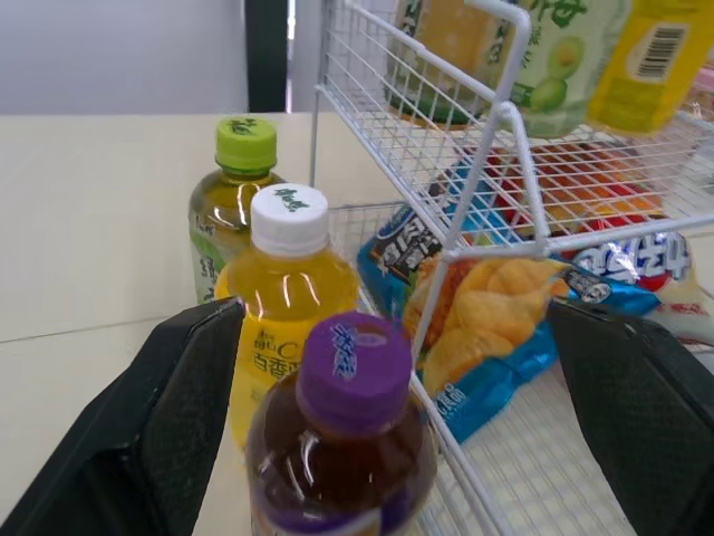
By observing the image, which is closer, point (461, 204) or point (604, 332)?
point (604, 332)

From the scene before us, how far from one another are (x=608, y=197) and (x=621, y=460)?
276mm

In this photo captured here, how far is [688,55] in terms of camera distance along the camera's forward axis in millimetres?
254

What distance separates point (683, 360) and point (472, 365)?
173 millimetres

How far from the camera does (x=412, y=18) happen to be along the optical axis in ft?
0.721

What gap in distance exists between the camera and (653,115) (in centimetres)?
27.6

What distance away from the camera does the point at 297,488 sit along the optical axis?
0.120 metres

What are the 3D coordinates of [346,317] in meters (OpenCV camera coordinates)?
(-0.004, 0.014, 0.126)

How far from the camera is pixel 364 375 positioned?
0.366 ft

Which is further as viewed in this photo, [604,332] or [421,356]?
[421,356]

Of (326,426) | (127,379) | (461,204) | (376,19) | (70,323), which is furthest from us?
(70,323)

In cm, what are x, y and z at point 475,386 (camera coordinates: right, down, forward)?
(6.3, 6.3, 23.8)

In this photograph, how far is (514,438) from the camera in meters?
0.265

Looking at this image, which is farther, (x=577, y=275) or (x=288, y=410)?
(x=577, y=275)

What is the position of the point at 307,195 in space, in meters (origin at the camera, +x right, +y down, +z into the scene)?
(-0.020, -0.029, 0.172)

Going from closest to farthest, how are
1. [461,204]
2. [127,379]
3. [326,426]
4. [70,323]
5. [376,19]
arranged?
[127,379], [326,426], [461,204], [376,19], [70,323]

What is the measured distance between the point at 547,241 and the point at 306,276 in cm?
8.9

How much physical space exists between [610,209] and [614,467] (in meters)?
0.265

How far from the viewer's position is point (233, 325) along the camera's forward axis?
0.096 metres

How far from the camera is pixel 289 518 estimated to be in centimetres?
12.0

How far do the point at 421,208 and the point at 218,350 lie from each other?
12.1cm

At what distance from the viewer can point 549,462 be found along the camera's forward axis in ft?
0.838

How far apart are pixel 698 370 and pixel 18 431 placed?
0.305 metres
